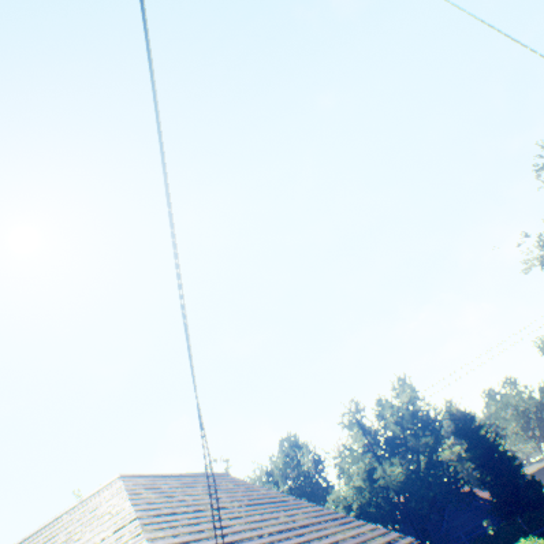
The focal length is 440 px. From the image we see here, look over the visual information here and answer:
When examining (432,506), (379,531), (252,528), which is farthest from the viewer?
(432,506)

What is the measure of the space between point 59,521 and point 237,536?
19.7 feet

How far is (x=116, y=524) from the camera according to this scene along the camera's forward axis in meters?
10.0

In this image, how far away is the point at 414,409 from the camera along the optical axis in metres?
42.7

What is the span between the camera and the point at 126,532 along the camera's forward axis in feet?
30.6

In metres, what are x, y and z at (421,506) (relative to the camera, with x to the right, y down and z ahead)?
(11.70, 17.91, 37.76)

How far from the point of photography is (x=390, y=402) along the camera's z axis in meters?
41.3

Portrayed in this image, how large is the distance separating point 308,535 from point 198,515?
108 inches

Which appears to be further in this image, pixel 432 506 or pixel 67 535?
pixel 432 506

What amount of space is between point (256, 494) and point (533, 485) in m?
31.3

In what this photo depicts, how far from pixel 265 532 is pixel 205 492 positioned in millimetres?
3111

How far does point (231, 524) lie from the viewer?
1083cm

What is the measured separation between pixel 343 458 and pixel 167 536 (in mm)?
36463

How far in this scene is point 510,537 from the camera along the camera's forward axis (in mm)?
34168

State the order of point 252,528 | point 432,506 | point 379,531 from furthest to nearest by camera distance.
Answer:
point 432,506 > point 379,531 > point 252,528

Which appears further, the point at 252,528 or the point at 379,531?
the point at 379,531

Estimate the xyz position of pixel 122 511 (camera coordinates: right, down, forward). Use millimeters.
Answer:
(-3308, 5122, 10413)

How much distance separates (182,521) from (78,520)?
364 centimetres

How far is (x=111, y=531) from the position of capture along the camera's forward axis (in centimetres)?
988

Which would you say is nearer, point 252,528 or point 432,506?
point 252,528

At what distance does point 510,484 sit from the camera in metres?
36.2

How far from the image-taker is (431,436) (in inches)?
1595

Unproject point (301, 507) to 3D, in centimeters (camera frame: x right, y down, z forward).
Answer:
(87, 701, 1461)
